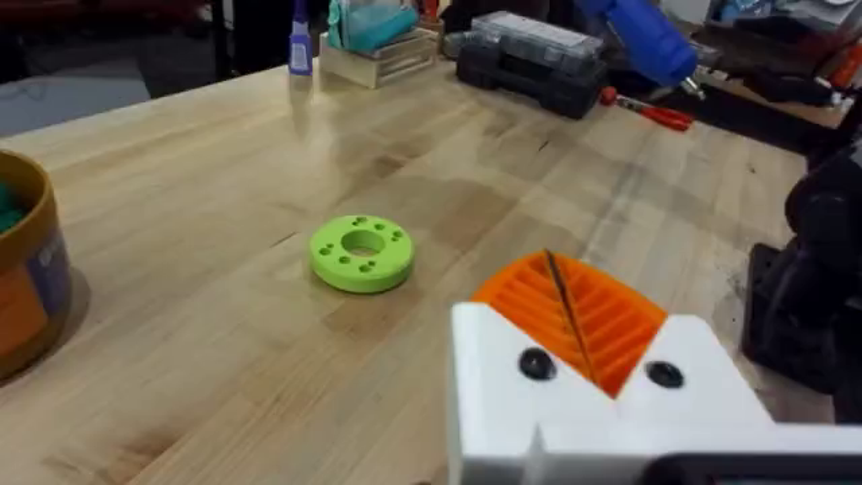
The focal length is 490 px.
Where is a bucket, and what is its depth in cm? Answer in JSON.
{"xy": [34, 260], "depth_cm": 27.5}
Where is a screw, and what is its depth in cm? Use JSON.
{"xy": [536, 364], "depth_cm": 10.9}
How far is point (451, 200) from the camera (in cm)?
53.9
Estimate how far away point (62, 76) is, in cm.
123.1
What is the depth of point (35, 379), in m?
0.30
